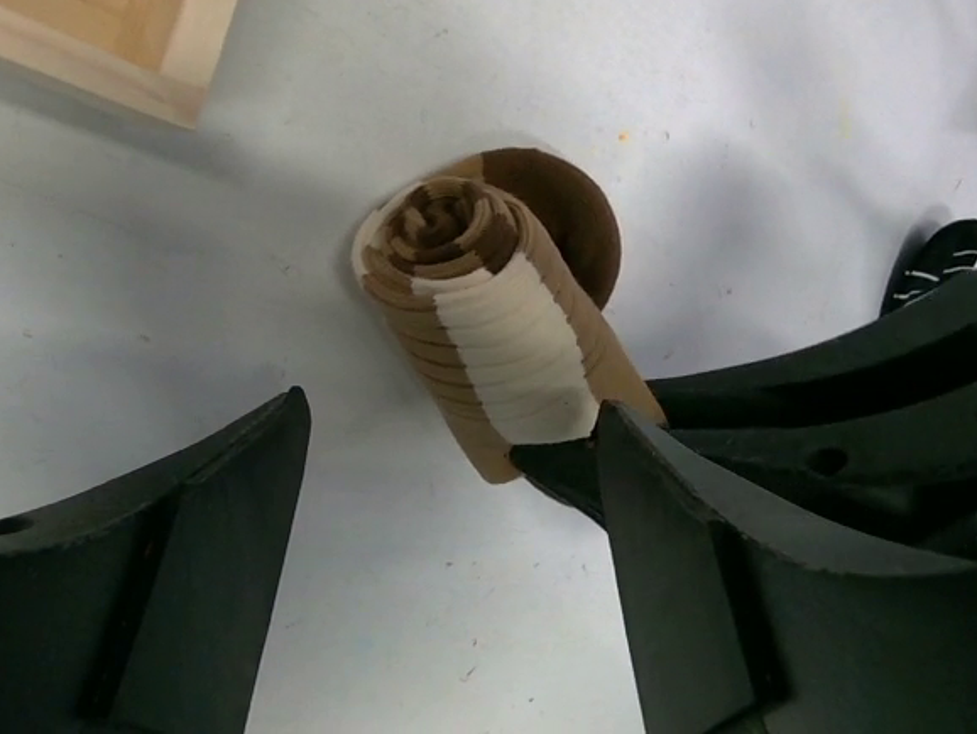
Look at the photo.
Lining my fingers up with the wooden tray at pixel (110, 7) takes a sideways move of 0.06 m left.
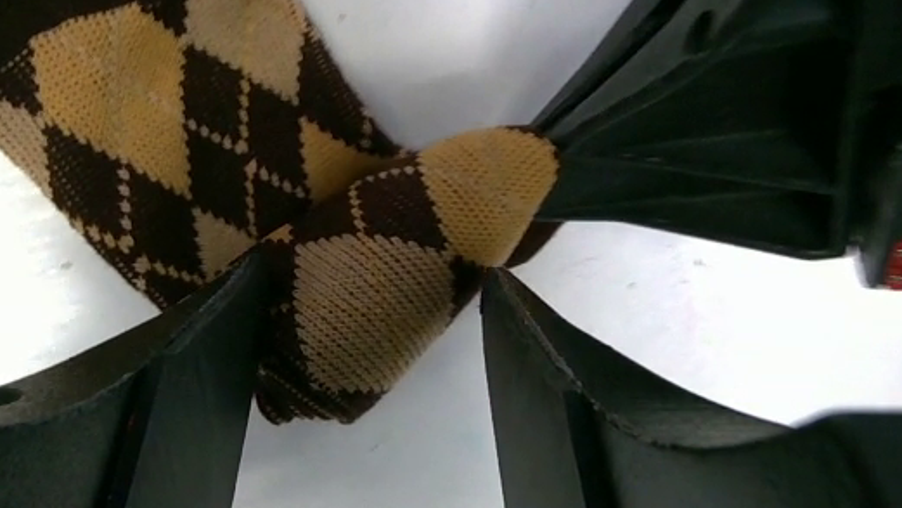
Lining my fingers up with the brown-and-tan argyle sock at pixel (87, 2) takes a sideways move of 0.07 m left.
